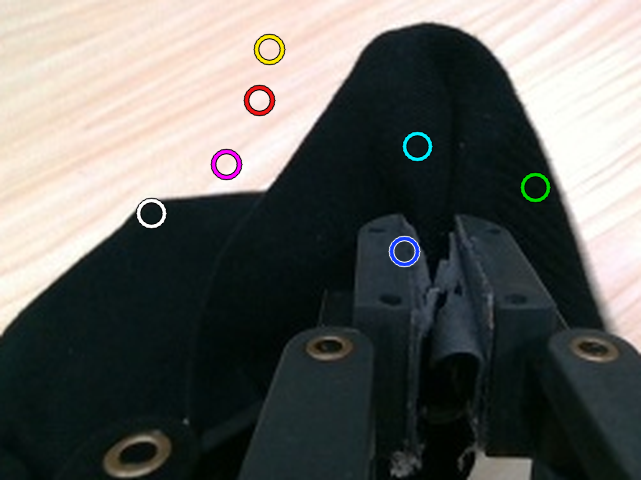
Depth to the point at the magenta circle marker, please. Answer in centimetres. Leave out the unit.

25.1

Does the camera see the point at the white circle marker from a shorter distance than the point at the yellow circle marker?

Yes

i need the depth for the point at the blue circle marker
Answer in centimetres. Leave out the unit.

9.9

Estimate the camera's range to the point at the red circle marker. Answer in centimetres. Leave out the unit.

26.6

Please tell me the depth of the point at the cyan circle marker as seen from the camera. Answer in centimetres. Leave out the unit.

12.3

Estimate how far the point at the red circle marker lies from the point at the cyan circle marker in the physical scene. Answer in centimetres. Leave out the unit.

15.9

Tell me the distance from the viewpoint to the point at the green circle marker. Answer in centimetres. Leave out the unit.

12.3

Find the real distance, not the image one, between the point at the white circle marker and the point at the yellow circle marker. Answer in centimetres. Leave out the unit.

10.4

